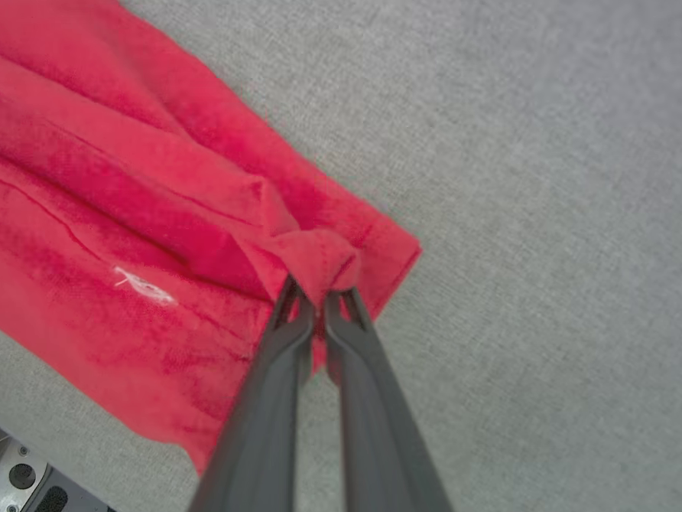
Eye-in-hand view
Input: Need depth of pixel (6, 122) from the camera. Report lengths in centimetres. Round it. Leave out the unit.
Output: 14
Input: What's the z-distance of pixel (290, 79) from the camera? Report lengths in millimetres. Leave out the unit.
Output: 157
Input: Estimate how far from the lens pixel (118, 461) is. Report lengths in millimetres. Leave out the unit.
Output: 166
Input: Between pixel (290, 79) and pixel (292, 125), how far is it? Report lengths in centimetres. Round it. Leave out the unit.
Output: 2
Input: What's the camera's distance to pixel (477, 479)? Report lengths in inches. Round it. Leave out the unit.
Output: 7
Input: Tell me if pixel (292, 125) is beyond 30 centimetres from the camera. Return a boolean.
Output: false
